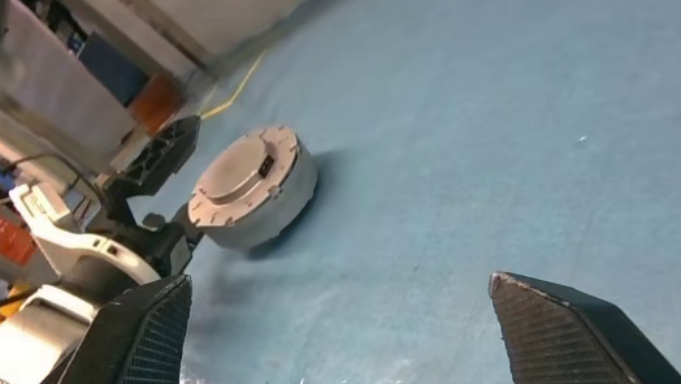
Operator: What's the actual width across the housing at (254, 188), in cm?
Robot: 9.1 centimeters
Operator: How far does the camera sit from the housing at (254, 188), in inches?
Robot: 13.7 inches
